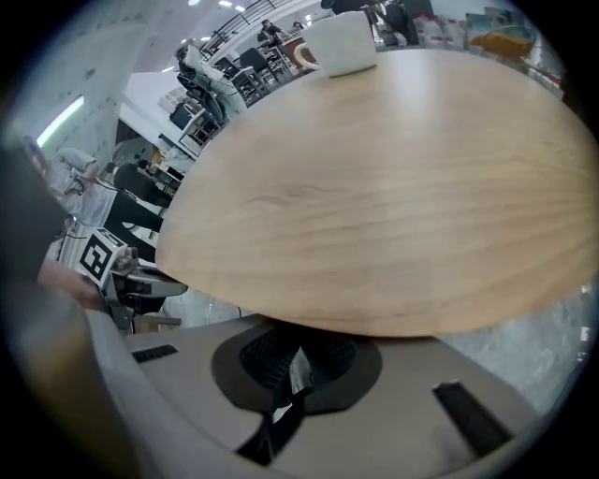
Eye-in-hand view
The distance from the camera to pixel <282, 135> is 5.2 inches.
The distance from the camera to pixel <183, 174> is 105.7 inches.
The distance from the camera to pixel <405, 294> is 1.6 inches.
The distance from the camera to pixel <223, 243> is 4.0 inches.
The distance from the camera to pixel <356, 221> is 2.4 inches.
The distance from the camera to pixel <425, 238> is 1.7 inches.
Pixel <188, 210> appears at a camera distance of 7.5 inches.
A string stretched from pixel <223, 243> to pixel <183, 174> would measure 159.1 inches.
